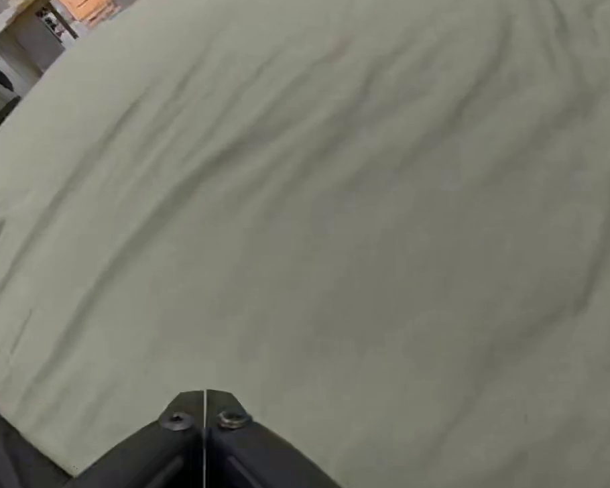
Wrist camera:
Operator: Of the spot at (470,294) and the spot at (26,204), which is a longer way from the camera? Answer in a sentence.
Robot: The spot at (26,204), it's more distant.
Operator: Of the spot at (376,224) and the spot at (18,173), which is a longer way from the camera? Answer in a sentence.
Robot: The spot at (18,173), it's more distant.
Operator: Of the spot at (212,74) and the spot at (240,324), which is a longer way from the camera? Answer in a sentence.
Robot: The spot at (212,74), it's more distant.
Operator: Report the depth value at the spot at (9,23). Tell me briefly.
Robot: Close to 1560 millimeters.
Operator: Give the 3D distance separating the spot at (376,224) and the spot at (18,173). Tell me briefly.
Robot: Somewhere around 583 millimeters.
